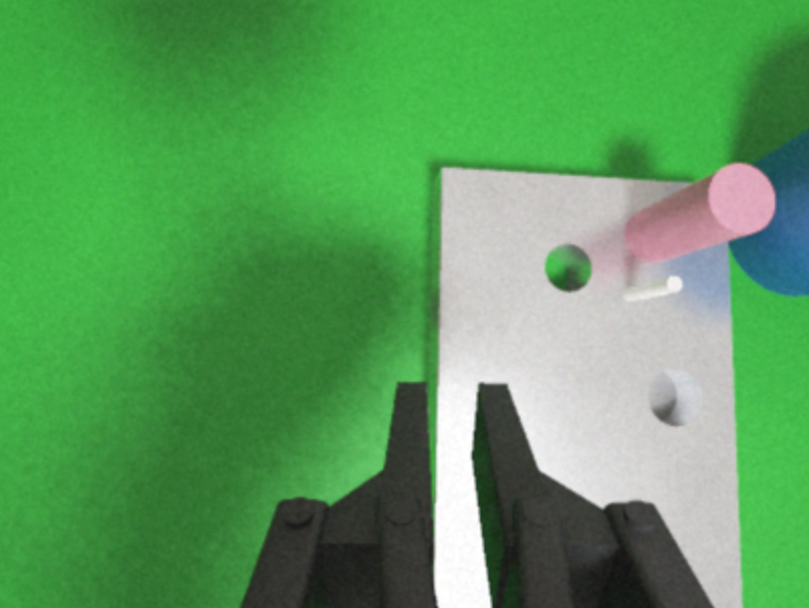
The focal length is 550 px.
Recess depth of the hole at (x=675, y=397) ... 0.02 meters
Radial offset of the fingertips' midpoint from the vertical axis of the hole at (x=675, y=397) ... 0.12 meters
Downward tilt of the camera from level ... 81°
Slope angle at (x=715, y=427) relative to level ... 0°
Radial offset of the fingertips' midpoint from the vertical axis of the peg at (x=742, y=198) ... 0.13 meters
